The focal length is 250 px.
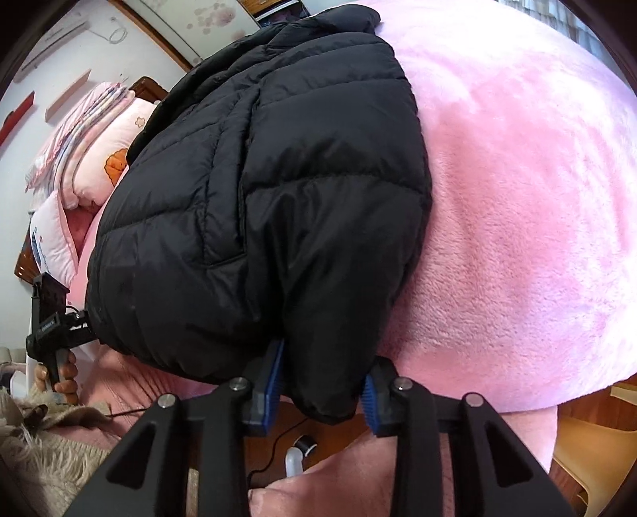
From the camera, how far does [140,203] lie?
0.112 m

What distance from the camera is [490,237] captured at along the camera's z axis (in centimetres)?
8.2

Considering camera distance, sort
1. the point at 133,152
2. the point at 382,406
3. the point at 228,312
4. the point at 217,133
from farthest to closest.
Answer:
the point at 133,152 → the point at 217,133 → the point at 228,312 → the point at 382,406

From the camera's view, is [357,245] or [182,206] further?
[182,206]

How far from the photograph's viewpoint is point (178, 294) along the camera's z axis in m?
0.096

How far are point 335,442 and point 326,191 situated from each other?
0.669m

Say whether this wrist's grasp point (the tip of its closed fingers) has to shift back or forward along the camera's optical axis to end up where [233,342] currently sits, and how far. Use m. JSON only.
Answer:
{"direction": "back", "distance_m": 0.031}

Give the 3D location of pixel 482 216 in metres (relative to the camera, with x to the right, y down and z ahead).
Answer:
(0.069, -0.024, 0.085)

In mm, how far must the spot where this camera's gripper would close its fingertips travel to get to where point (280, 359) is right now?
42

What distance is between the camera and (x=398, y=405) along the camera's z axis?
0.223 ft

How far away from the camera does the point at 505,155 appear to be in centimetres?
8.3

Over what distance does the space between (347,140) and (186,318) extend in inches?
3.90

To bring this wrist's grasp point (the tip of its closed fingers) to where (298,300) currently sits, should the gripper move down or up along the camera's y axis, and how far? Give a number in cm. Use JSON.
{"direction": "up", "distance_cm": 2.7}

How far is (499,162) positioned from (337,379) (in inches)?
4.83

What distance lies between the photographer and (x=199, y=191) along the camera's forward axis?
0.327 feet

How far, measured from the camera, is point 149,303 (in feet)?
0.338

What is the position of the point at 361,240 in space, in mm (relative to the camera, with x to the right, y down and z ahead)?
(13, -10, 76)

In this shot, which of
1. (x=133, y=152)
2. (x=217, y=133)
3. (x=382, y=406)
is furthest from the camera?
(x=133, y=152)

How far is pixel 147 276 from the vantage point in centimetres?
9.9

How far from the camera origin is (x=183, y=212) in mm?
100

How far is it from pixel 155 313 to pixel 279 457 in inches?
28.05

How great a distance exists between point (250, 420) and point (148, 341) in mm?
90

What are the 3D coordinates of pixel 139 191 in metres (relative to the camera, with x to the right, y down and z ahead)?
(-0.115, -0.052, 0.118)

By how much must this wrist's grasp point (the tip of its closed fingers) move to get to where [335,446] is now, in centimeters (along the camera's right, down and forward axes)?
(4.0, 42.9, 40.9)

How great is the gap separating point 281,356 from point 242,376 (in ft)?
0.062

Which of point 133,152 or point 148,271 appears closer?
point 148,271
